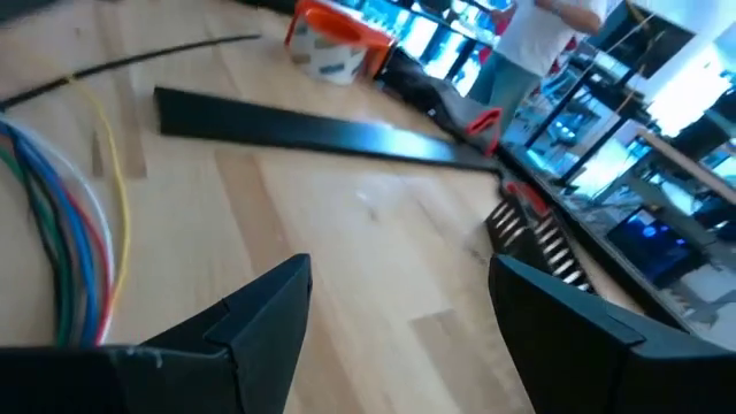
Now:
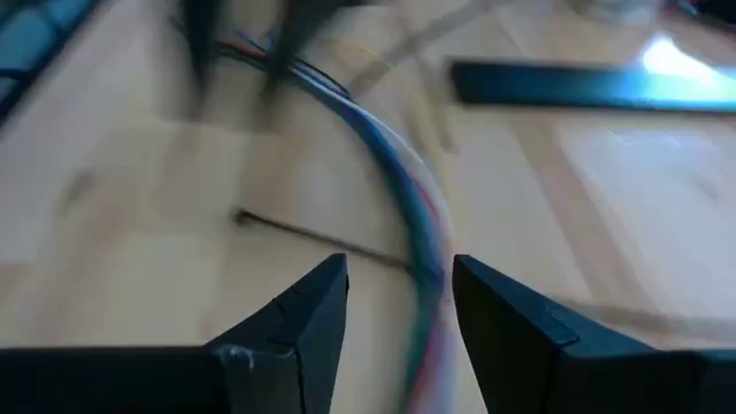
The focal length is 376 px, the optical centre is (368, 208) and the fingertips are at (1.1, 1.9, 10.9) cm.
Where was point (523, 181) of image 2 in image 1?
[219, 209]
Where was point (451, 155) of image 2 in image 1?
[141, 181]
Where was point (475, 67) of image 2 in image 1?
[183, 96]
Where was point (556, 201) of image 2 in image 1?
[250, 228]
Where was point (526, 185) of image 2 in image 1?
[221, 213]
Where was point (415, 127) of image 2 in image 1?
[97, 148]
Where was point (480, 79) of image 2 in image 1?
[189, 110]
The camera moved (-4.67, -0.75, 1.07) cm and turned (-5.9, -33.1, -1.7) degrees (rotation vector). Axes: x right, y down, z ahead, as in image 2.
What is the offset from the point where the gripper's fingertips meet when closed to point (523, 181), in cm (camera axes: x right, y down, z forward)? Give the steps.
In image 1: (219, 209)
Lens distortion: small
Corrected for the turn = (219, 209) rotated by (5.9, 33.1, 1.7) degrees = (445, 169)
Disparity in x = 445 - 523 = -78 px
Pixels from centre = 445 - 368 = 77 px
Depth = (focal length × move right - pixels from centre × move ahead) / disparity = (376 × (-4.67) - 77 × 1.07) / (-78) = (-1755.92 - 82.39) / (-78) = -1838.31 / (-78) = 23.6 cm
Right of the camera = (x - centre x) × depth / focal length = (523 - 368) × 23.6 / 376 = 9.7 cm
Down from the camera = (y - centre y) × depth / focal length = (181 - 208) × 23.6 / 376 = -1.7 cm
Offset = (right, down, depth) - fingertips = (9.7, -1.7, 23.6) - (1.1, 1.9, 10.9) = (8.6, -3.6, 12.7) cm
Between the fingers? no
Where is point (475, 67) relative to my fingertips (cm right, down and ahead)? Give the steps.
In image 1: (183, 96)
Lens distortion: small
Corrected for the turn = (183, 96) rotated by (5.9, 33.1, 1.7) degrees = (415, 63)
Disparity in x = 415 - 475 = -60 px
Pixels from centre = 415 - 368 = 47 px
Depth = (focal length × move right - pixels from centre × move ahead) / disparity = (376 × (-4.67) - 47 × 1.07) / (-60) = (-1755.92 - 50.29) / (-60) = -1806.21 / (-60) = 30.1 cm
Right of the camera = (x - centre x) × depth / focal length = (475 - 368) × 30.1 / 376 = 8.6 cm
Down from the camera = (y - centre y) × depth / focal length = (67 - 208) × 30.1 / 376 = -11.3 cm
Offset = (right, down, depth) - fingertips = (8.6, -11.3, 30.1) - (1.1, 1.9, 10.9) = (7.5, -13.2, 19.2) cm
Between the fingers? no
